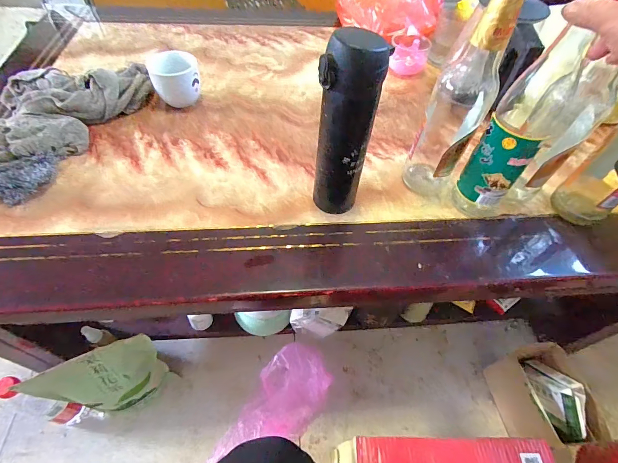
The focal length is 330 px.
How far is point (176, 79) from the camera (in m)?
0.512
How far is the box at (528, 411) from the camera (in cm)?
66.6
